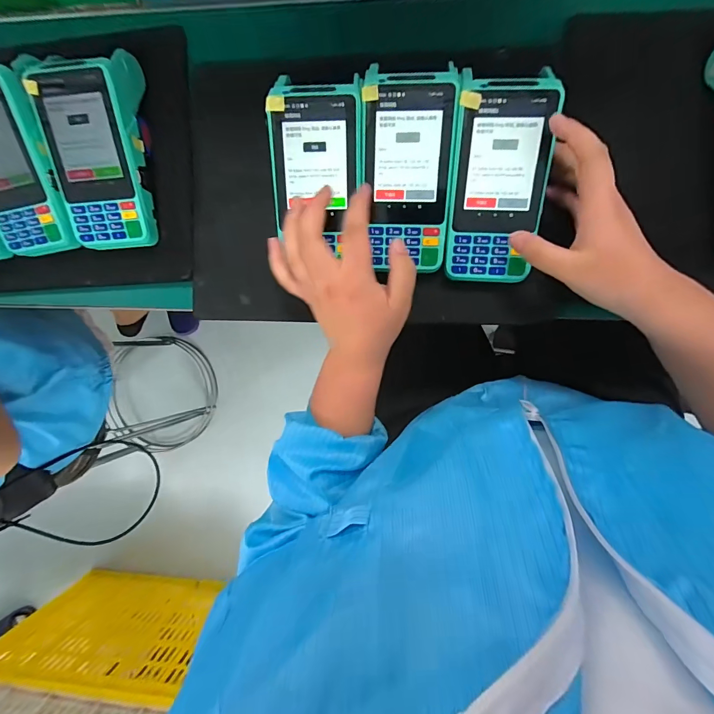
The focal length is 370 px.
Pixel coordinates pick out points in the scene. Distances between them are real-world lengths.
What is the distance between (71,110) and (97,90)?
0.108 ft

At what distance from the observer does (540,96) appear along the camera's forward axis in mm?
273

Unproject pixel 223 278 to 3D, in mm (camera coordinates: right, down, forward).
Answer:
(-135, -79, 369)

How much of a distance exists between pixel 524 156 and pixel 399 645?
0.33 m

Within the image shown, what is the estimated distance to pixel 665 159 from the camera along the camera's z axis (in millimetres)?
341

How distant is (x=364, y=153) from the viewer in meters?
0.30

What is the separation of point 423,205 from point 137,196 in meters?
0.26

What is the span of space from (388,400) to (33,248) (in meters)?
0.51

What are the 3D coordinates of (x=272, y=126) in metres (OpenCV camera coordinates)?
(-0.069, -0.187, 0.296)

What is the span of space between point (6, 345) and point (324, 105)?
1.722 ft

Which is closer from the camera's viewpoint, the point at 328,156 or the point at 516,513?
the point at 516,513

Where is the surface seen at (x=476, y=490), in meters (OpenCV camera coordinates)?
(0.066, 0.074, 0.203)

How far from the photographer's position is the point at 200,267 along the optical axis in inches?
14.58

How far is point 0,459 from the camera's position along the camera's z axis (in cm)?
40.7

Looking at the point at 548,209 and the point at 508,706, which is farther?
the point at 548,209

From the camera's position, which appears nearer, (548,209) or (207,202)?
(548,209)

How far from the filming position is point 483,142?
28.8 cm

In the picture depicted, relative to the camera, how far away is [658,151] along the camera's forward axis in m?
0.34

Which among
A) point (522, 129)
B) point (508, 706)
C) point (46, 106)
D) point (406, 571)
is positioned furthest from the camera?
point (46, 106)

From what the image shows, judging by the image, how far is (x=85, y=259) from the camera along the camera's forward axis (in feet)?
1.22

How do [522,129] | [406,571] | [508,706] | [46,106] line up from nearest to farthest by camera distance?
1. [508,706]
2. [406,571]
3. [522,129]
4. [46,106]

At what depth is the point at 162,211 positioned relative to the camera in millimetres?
363

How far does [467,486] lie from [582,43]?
40.6 centimetres
